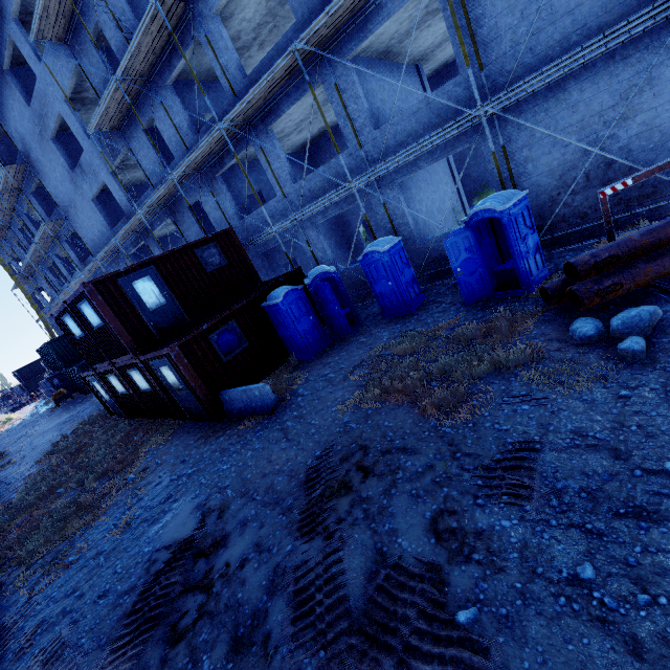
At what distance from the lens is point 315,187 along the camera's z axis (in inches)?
525

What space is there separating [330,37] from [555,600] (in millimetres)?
13531

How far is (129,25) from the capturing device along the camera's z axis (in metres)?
14.0

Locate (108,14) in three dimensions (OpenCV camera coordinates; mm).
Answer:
(-9609, -13604, 14203)

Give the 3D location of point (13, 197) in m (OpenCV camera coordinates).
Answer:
(-26.01, -11.12, 27.06)

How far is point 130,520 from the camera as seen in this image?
7145mm

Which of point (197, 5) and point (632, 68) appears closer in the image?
point (632, 68)

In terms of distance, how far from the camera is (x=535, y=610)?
292 centimetres

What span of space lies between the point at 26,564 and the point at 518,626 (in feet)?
33.1

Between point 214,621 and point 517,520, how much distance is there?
4.02 m

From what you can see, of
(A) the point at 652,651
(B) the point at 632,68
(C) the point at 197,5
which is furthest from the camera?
(C) the point at 197,5

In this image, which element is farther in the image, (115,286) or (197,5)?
(197,5)

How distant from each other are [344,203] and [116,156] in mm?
14601

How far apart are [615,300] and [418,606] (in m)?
6.34

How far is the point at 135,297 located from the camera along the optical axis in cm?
1085

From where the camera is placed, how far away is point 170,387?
1054cm

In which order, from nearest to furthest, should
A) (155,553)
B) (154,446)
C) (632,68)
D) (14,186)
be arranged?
(155,553), (632,68), (154,446), (14,186)

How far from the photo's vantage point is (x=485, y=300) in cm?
897

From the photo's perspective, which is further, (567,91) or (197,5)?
(197,5)

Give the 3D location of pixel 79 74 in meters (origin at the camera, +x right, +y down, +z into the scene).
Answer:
(-13.85, -14.08, 18.12)

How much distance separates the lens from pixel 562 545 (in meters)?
3.26

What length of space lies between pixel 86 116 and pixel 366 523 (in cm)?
2919

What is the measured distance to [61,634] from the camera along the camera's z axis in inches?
203
